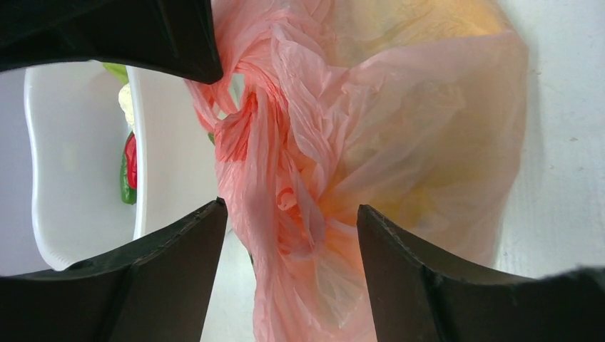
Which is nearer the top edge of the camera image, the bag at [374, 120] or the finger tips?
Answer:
The bag at [374, 120] is closer to the top edge than the finger tips.
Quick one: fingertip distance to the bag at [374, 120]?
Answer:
2.6 in away.
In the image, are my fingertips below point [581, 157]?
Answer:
Yes.
